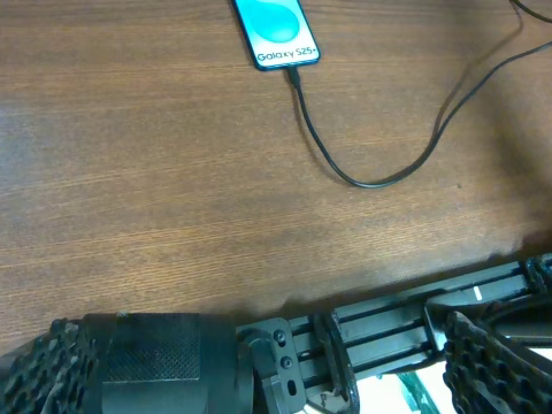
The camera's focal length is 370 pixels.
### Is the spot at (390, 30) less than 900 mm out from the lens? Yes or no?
Yes.

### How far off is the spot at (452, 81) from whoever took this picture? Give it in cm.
45.7 cm.

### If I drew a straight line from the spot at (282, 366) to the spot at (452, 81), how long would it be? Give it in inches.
15.3 in.

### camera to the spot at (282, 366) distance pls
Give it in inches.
11.3 in.

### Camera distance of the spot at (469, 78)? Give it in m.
0.466 m.

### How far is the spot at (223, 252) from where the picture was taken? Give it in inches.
12.9 in.

